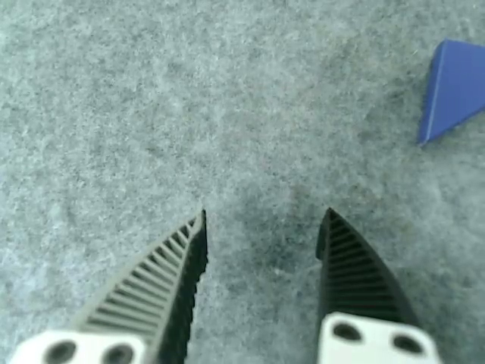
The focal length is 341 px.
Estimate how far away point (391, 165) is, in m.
0.151
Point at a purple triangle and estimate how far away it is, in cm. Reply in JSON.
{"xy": [455, 86], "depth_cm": 14.6}
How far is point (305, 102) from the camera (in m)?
0.161
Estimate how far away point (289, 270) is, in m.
0.147
